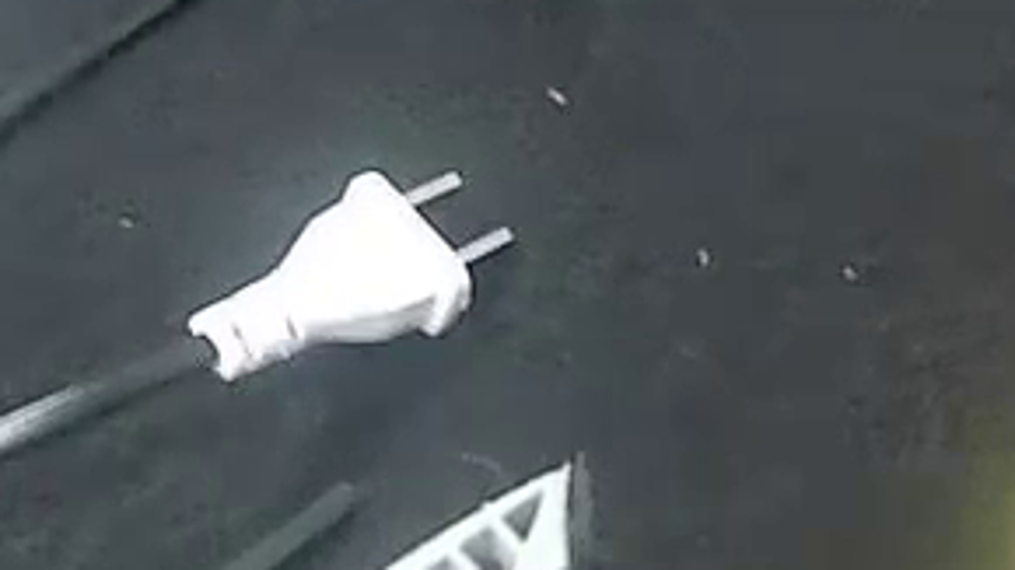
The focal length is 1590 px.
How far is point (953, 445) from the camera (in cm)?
23.2
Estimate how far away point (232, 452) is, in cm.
23.2
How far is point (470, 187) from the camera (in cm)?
26.6
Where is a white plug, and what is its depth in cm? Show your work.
Position in the image: (372, 274)
Opposite edges: (302, 231), (394, 337)
Apparent span = √((394 - 302)² + (337 - 231)²) = 140 px
True span ≈ 2.1 cm
Distance from the camera = focal length · true span / apparent span = 1590 · 2.1 / 140 = 23.9 cm
